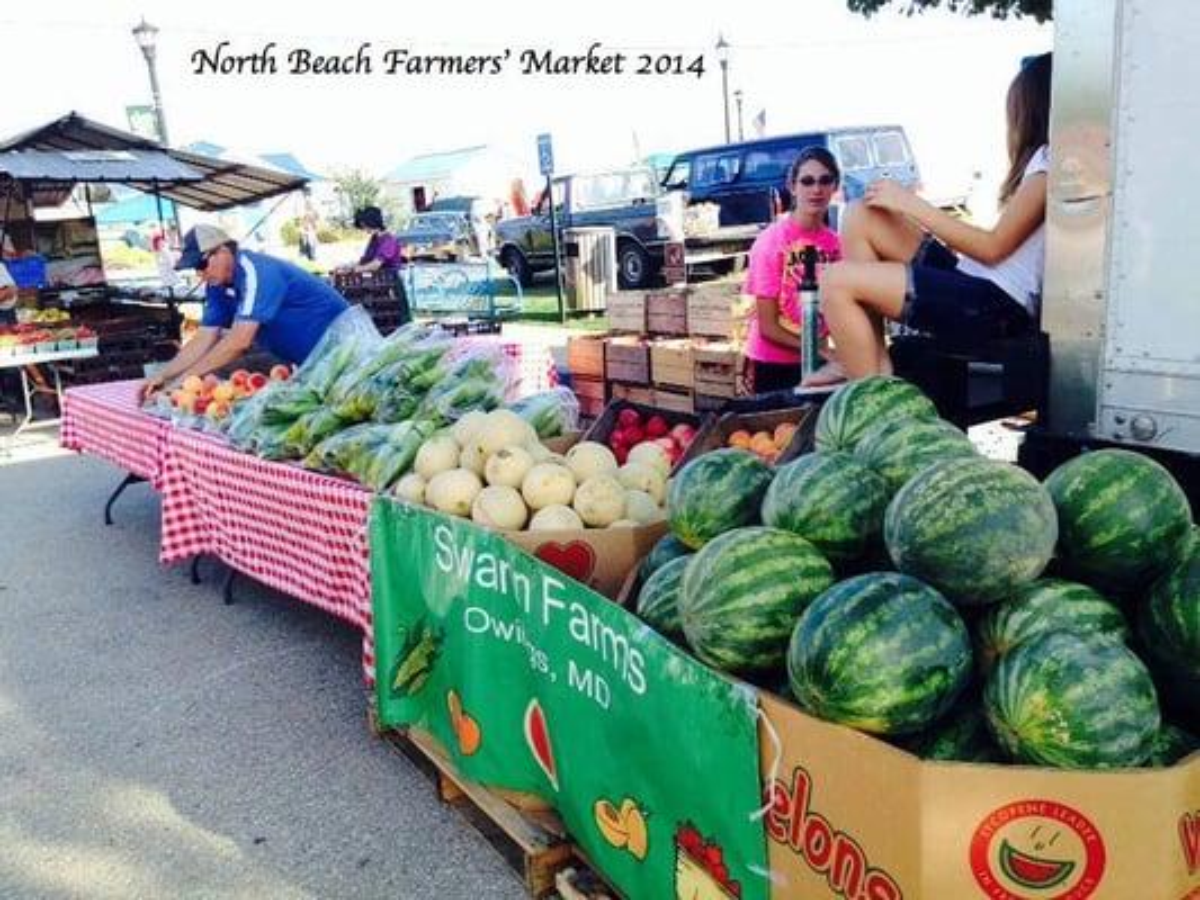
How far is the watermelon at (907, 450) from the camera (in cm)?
232.2
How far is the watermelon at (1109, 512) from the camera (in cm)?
201.8
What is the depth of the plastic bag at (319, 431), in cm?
456.2
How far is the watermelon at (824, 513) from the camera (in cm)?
218.8
